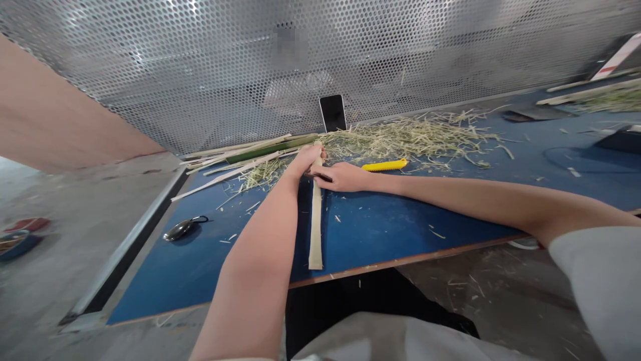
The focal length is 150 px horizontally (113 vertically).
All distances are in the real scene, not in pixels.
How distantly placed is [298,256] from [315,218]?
0.09m

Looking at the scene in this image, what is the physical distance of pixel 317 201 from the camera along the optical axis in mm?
332

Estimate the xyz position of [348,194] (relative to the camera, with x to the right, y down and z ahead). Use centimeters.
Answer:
(7.2, 4.5, 36.0)

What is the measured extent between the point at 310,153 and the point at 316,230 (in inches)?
10.23

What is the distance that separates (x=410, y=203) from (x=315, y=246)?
0.22m

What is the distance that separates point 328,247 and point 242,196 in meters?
0.28

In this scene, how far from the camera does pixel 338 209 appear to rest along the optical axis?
1.091 feet

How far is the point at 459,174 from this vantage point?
0.37m

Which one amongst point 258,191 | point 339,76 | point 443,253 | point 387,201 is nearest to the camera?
point 443,253

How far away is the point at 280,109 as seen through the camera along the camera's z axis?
0.54 m

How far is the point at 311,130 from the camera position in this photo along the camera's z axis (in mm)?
608

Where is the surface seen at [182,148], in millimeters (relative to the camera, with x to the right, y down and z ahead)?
(-534, -166, 617)

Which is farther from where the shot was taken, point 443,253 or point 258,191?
point 258,191

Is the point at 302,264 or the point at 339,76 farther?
the point at 339,76

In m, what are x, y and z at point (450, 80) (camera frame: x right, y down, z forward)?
(0.577, -0.575, 0.669)

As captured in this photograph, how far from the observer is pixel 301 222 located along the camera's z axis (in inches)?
12.61

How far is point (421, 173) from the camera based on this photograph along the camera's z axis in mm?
384

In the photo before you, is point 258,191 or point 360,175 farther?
point 258,191

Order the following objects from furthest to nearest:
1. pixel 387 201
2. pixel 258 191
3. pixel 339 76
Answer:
pixel 339 76, pixel 258 191, pixel 387 201

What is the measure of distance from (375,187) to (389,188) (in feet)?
0.09

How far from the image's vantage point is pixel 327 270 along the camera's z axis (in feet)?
0.82

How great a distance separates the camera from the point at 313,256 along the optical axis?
10.13 inches

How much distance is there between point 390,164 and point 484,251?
1288mm
